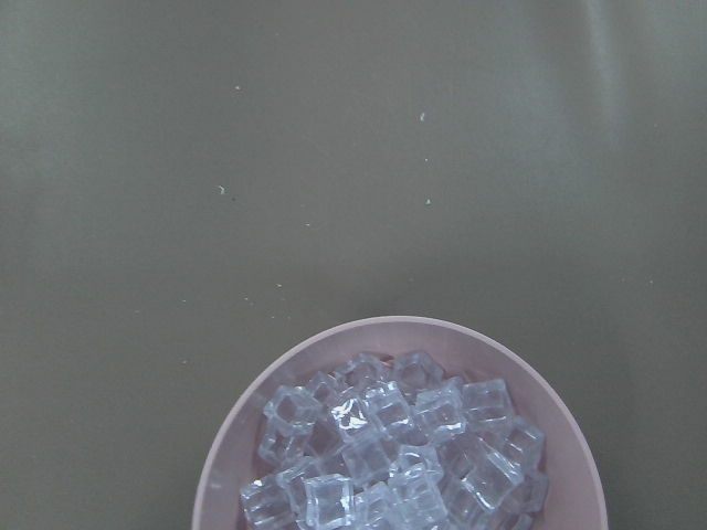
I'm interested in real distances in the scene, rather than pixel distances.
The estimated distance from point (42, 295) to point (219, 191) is 0.141 metres.
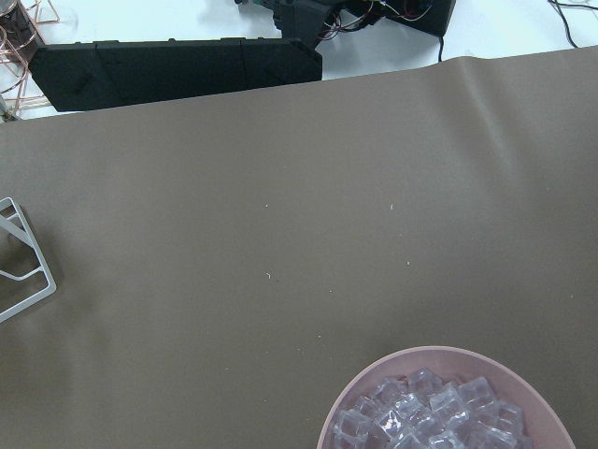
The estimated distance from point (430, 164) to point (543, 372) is 0.259 metres.
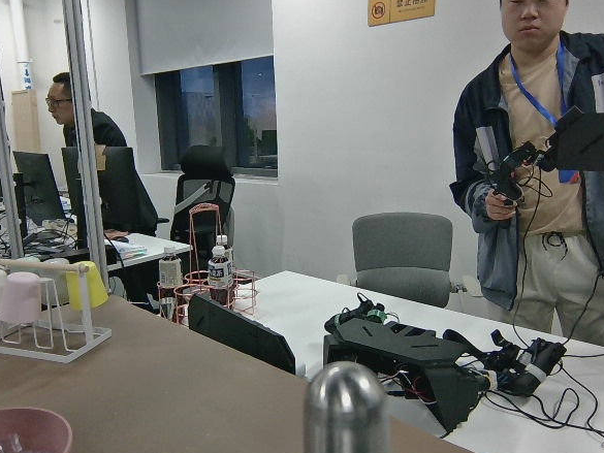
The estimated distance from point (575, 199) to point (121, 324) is 1.231 metres.
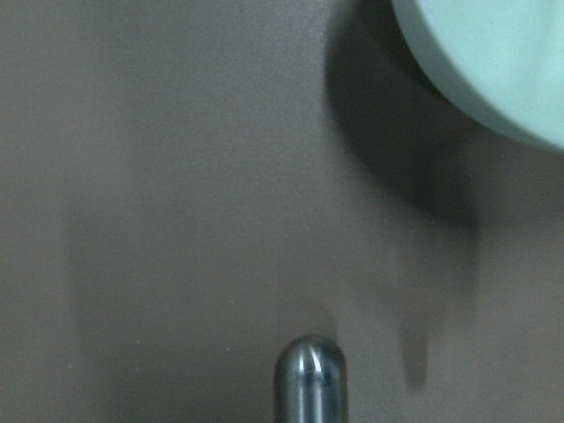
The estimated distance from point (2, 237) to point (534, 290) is 0.210 metres.
